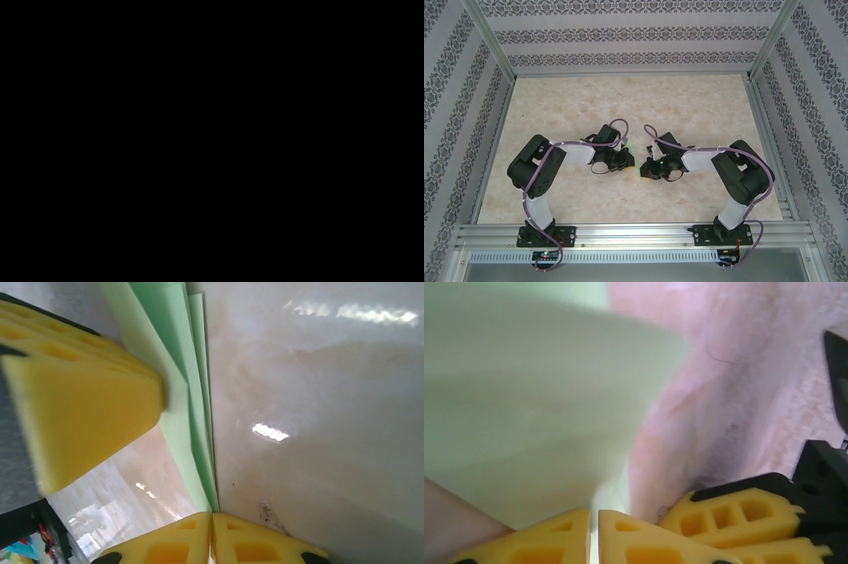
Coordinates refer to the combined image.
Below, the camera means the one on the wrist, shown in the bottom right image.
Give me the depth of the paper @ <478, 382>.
about 6 cm

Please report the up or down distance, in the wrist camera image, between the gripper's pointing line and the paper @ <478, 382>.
up: 5 cm

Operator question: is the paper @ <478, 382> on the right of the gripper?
no

